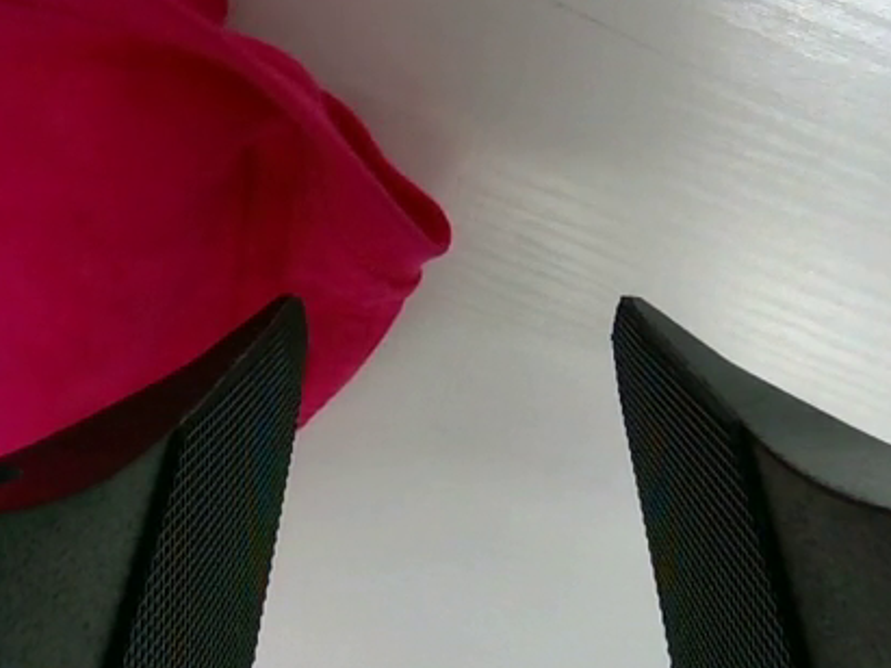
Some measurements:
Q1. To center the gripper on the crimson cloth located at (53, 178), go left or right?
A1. left

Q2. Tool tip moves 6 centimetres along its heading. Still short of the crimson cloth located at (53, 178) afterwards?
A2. no

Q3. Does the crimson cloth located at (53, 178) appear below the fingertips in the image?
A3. no

